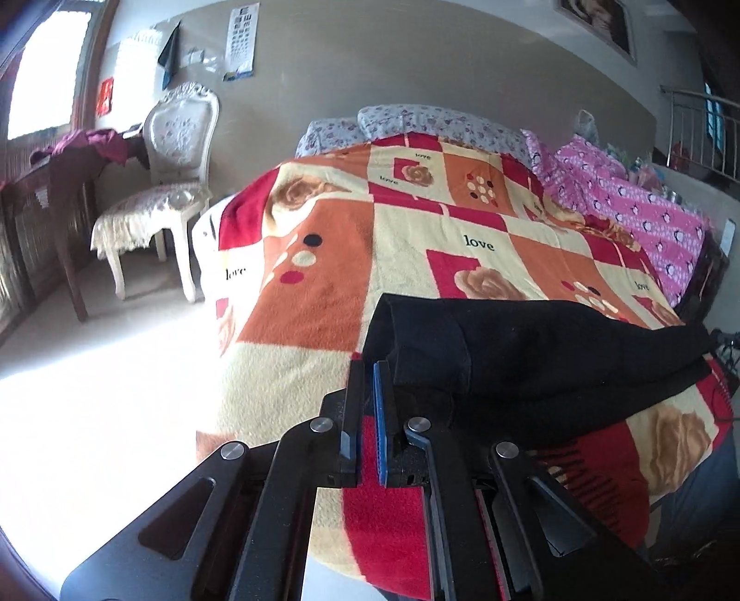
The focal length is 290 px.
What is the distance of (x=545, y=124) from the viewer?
1.20 m

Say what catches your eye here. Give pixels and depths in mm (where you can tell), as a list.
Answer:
- black pants (531, 351)
- eye chart (241, 39)
- patchwork blanket (462, 222): 480 mm
- dark table (71, 179)
- white ornate chair (175, 153): 1076 mm
- pink penguin-print quilt (648, 217)

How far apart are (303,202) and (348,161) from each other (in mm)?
303

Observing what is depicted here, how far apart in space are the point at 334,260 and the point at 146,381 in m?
0.94

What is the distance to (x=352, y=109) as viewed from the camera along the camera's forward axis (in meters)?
1.22

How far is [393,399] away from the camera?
9.1cm

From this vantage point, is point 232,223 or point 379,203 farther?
point 232,223

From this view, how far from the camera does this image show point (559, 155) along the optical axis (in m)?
1.25

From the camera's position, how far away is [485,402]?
0.458 ft

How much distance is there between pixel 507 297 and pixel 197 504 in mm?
372

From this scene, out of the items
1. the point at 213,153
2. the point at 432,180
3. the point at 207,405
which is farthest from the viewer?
the point at 213,153

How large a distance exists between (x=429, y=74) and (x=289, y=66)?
738 mm

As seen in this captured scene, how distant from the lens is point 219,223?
55.2 cm

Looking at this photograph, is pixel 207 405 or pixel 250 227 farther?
pixel 250 227

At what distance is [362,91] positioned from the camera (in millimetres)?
1164

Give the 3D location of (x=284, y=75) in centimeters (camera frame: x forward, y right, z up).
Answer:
(109.9, -42.8, 119.8)

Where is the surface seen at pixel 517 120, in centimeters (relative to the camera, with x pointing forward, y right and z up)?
(120.4, 86.7, 104.0)

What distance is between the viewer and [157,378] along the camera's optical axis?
0.81 metres
